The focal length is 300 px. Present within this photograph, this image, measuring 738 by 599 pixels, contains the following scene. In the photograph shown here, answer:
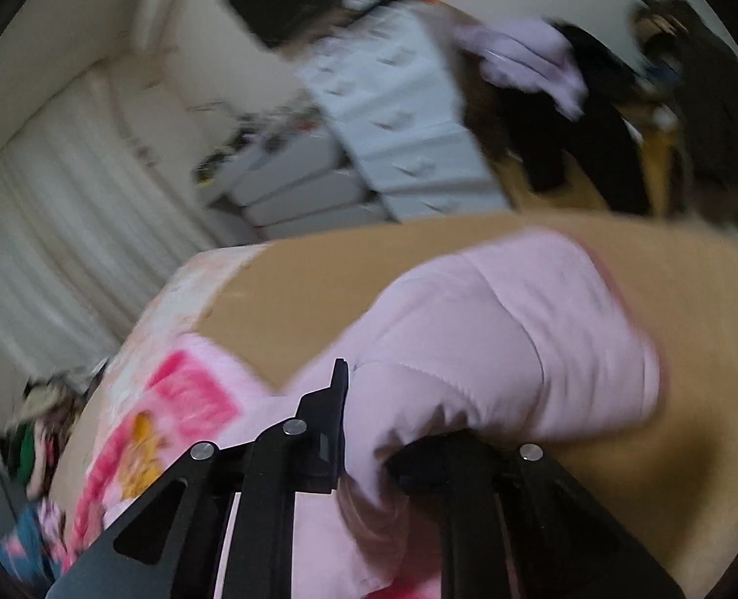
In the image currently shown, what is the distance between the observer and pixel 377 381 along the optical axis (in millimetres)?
87

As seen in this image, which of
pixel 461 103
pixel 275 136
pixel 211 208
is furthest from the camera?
pixel 211 208

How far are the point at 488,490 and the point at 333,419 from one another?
0.158ft

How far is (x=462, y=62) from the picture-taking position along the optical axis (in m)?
0.655

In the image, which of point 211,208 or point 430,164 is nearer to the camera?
point 430,164

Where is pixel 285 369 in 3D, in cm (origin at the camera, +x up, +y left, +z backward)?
(-6.9, 8.2, -28.3)

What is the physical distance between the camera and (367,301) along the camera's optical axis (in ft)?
0.942

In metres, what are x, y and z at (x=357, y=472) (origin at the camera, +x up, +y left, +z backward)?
(-0.046, 0.003, -0.071)

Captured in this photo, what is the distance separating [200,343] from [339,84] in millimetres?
954

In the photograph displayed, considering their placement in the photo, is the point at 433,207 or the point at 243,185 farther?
the point at 243,185

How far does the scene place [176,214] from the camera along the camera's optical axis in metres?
2.092

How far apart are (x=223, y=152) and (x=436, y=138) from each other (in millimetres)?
2133

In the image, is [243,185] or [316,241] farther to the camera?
[243,185]

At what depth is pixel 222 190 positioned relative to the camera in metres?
1.926

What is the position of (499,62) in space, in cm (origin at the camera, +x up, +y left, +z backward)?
(58.6, -32.7, -52.1)

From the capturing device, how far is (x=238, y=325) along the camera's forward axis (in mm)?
418

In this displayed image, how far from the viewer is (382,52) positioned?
0.689 metres

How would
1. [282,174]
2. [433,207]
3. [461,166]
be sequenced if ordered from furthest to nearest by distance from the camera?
[282,174]
[433,207]
[461,166]

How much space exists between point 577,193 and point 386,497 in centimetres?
78.4

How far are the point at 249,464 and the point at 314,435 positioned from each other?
0.070ft

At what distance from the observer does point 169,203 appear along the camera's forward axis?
2.032 metres

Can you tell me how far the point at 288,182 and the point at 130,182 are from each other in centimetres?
163.0

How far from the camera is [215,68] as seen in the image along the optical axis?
1394 mm
